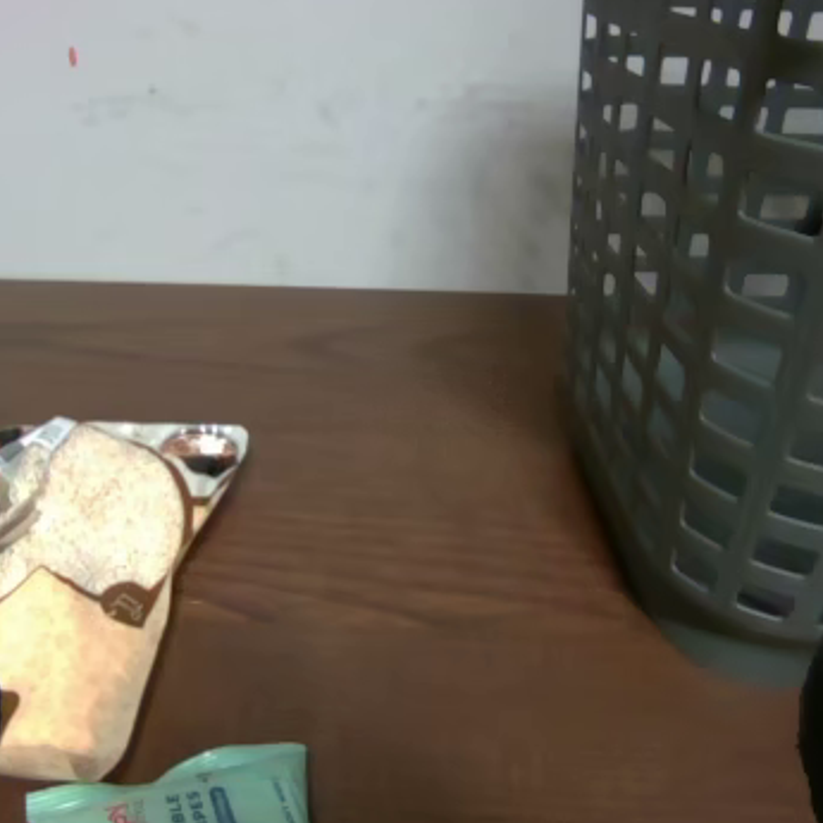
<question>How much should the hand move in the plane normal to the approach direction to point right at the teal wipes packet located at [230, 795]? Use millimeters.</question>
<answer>Left by 38 millimeters / down by 128 millimeters</answer>
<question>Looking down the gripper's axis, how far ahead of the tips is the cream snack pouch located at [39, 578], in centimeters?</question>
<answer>17.8 centimeters</answer>
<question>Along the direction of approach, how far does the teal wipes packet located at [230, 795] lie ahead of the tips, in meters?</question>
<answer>0.083 meters</answer>
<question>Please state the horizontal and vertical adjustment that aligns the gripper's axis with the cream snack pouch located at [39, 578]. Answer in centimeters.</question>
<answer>Left by 12.9 centimeters / down by 12.4 centimeters</answer>
